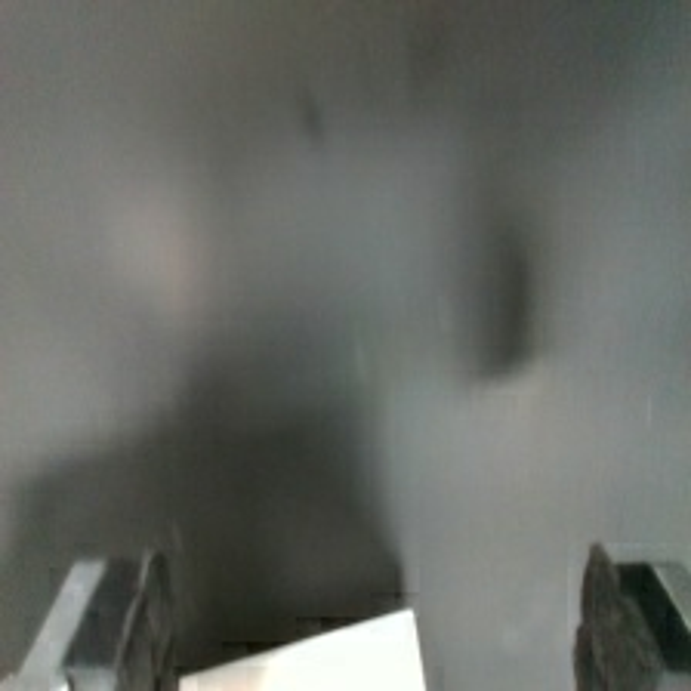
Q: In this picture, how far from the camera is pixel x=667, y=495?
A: It's about 124 mm away.
